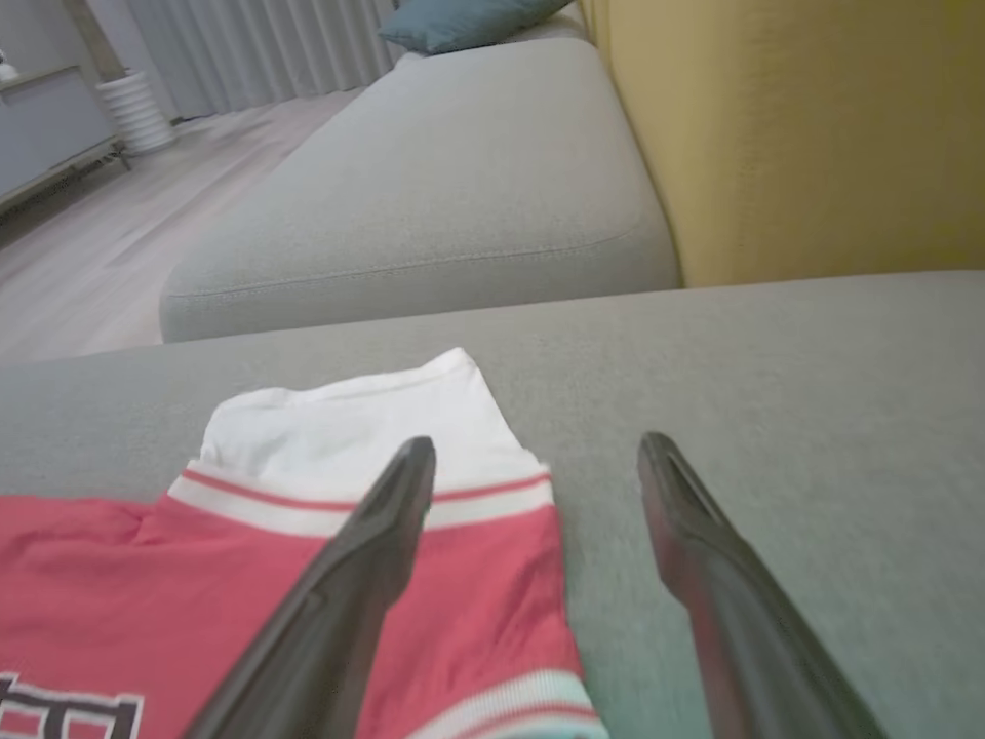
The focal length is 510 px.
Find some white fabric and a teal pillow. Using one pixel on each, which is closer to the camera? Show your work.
White fabric: pixel (311, 439), depth ≈ 22.6 cm
Teal pillow: pixel (434, 27), depth ≈ 126.3 cm
Comparison: 22.6 < 126.3
Closer: white fabric
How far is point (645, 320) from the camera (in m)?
0.291
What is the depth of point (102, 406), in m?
0.306
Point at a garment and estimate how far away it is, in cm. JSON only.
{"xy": [70, 612], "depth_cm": 18.3}
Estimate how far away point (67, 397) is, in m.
0.326
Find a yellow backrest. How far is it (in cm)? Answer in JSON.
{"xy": [891, 134], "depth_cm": 32.6}
